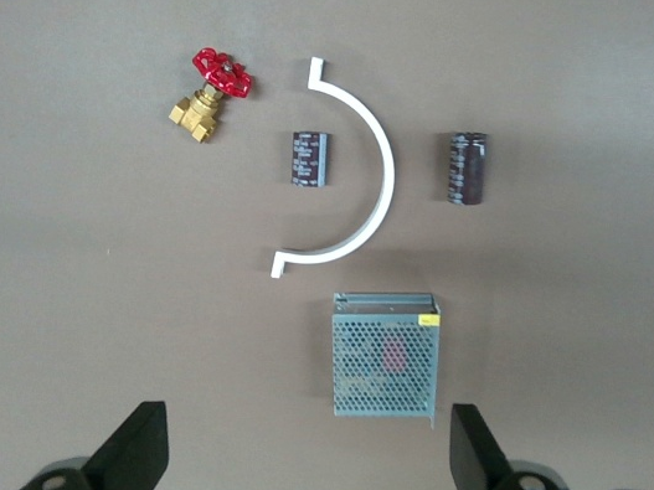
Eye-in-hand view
Input: farther from camera: the point at x=148, y=16 or the point at x=634, y=434?
Output: point at x=634, y=434
